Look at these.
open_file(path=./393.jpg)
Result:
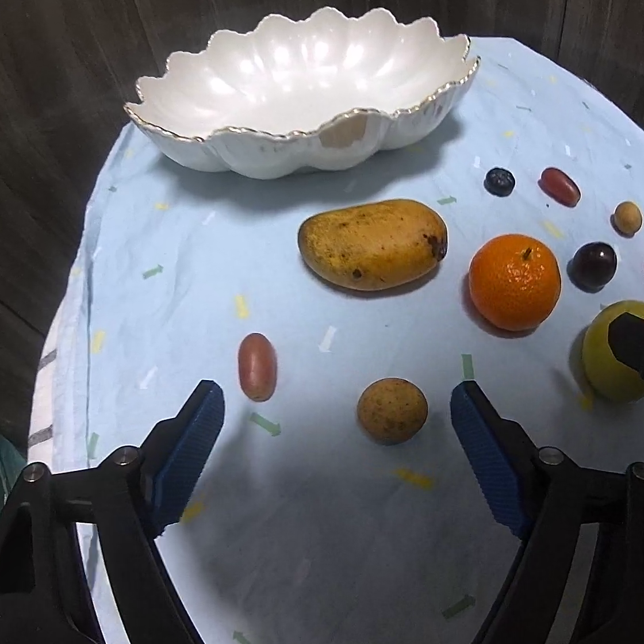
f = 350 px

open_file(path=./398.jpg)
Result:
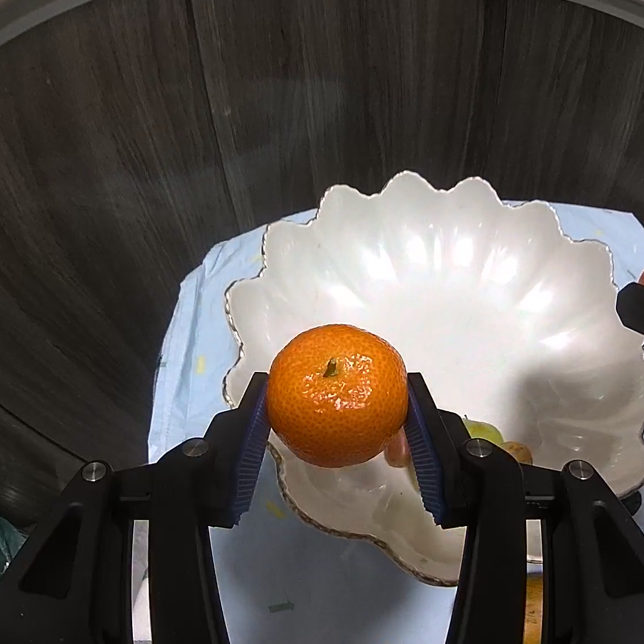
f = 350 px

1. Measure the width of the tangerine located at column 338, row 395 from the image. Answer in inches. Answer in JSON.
{"result_in": 1.6}
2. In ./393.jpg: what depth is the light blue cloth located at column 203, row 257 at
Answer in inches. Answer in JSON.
{"result_in": 8.0}
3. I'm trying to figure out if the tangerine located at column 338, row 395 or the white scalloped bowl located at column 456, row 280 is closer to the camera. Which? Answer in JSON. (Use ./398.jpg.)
{"result": "tangerine"}
